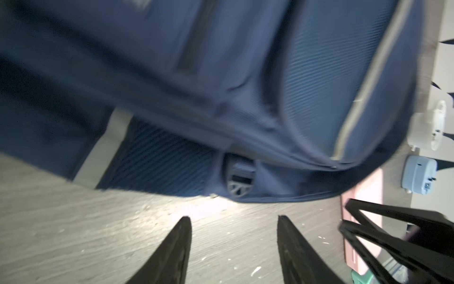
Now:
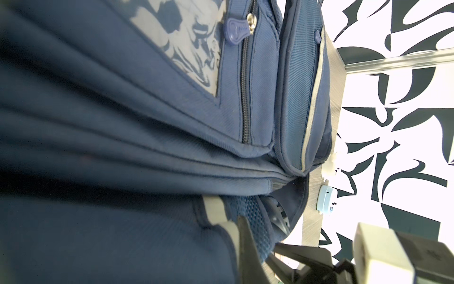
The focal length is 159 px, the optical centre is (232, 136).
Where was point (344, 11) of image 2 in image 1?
out of view
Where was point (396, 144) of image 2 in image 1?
out of view
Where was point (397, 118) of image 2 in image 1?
out of view
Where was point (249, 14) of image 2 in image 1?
out of view
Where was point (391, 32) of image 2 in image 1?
out of view
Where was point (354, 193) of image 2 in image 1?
out of view
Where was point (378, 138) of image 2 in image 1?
out of view
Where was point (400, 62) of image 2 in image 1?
out of view
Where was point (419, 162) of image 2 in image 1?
out of view
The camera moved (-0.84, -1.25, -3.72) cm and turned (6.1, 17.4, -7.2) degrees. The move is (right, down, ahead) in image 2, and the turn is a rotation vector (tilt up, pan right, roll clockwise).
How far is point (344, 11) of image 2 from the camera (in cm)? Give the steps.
Same point in image 1: out of view, so can't triangulate
Estimated depth ≈ 43.9 cm
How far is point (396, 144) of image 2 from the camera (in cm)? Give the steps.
Same point in image 1: out of view, so can't triangulate
Estimated depth ≈ 56.6 cm
